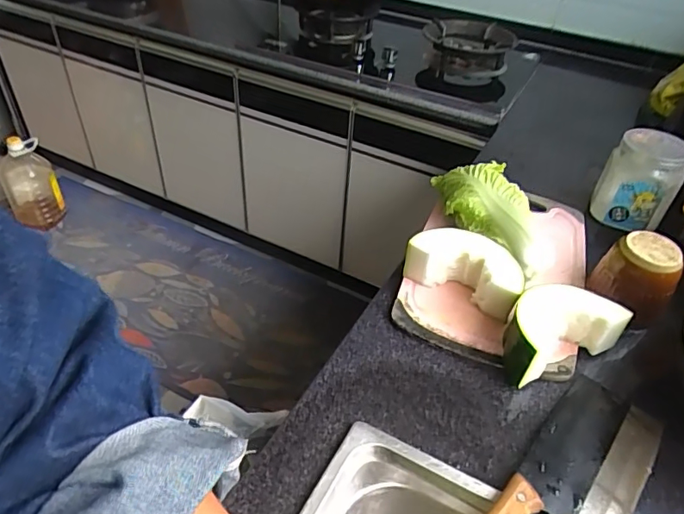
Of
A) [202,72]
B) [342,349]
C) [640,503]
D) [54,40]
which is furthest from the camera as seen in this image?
[54,40]

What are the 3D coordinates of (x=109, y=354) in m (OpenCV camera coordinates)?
(-0.131, 0.055, 0.289)

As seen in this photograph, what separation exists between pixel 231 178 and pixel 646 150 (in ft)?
4.22

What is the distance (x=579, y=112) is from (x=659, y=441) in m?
0.75

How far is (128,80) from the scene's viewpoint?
168.5 cm

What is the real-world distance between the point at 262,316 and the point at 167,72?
808 millimetres

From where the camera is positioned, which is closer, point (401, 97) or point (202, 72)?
point (401, 97)

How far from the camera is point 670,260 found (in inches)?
25.27

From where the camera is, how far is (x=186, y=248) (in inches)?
76.82

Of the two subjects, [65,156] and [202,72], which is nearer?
[202,72]

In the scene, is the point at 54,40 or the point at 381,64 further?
the point at 54,40

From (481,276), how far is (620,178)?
0.35 metres

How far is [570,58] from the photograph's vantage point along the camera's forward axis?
134.1cm

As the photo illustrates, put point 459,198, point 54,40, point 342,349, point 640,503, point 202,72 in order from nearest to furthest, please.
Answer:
point 640,503, point 342,349, point 459,198, point 202,72, point 54,40

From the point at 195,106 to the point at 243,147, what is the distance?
0.634ft

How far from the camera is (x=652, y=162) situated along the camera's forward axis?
2.556 ft

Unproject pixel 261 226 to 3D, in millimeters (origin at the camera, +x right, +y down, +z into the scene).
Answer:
(-283, -107, 1794)

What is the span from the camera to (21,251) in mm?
256

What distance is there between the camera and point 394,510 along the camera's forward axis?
0.55 metres

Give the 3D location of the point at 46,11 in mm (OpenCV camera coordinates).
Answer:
(-949, -786, 1640)

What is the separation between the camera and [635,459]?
527mm

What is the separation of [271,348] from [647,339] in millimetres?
1113

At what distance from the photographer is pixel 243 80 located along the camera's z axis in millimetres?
1422
